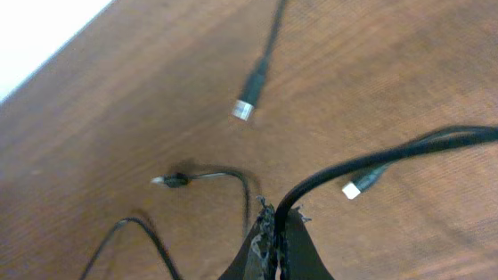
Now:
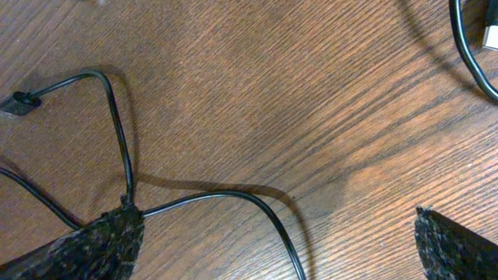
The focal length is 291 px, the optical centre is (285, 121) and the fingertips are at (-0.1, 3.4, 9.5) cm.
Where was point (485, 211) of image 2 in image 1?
out of view
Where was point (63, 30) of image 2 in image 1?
[223, 136]
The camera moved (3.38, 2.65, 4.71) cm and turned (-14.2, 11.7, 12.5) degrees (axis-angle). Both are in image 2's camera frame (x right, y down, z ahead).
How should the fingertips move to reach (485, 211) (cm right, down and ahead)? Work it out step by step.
Same point in image 1: out of view, so can't triangulate
Depth ≈ 11.8 cm
Right of the camera ≈ 8.3 cm
Down from the camera ≈ 3.7 cm
Offset = (right, down, depth) - fingertips = (8.3, 3.7, 11.8) - (-0.1, 3.4, 9.5) = (8.4, 0.3, 2.3) cm
If I closed now, would that point be between the fingertips? no
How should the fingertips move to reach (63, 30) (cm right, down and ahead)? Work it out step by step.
Same point in image 1: (223, 136)
Lens distortion: small
With the camera's turn undone = (223, 136) rotated by (14.2, -11.7, -12.5) degrees = (153, 83)
Parallax in x = 153 - 63 = 90 px
Pixels from centre = 153 - 285 = -132 px
Depth = (focal length · move right - pixels from centre · move ahead) / parallax = (291 · 3.38 - (-132) · 4.71) / 90 = (983.58 - (-621.72)) / 90 = 1605.3 / 90 = 17.8 cm
Right of the camera ≈ -13.8 cm
Down from the camera ≈ -5.6 cm
Offset = (right, down, depth) - fingertips = (-13.8, -5.6, 17.8) - (-0.1, 3.4, 9.5) = (-13.7, -9.0, 8.3) cm
If I closed now, would that point be between the fingertips? no
